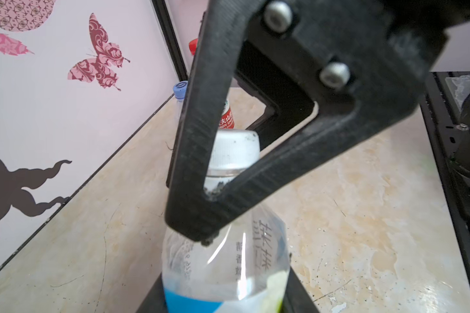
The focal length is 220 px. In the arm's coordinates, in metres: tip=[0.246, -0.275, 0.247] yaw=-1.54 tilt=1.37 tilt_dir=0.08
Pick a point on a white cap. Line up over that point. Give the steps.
White cap: pixel (235, 154)
Going straight down, the gripper lands at: (224, 272)
Gap right in the picture ≈ 0.016 m
Gap up in the picture ≈ 0.014 m
Picture right, in the arm's axes = (cos(yaw), sin(yaw)) = (cos(-1.54), sin(-1.54)) = (0.031, -1.000)
Picture up, in the arm's axes = (-sin(yaw), cos(yaw)) = (1.000, 0.031)
Move = gap right · picture right + gap up · picture up = 0.016 · (0.031, -1.000) + 0.014 · (1.000, 0.031) = (0.014, -0.016) m
Target = tip + move = (0.246, -0.275) + (0.014, -0.016) = (0.260, -0.291) m
Length of the move = √(0.014² + (-0.016)²) = 0.021 m
Lined up before moving (within 0.02 m)? 0.021 ≥ 0.02, so no
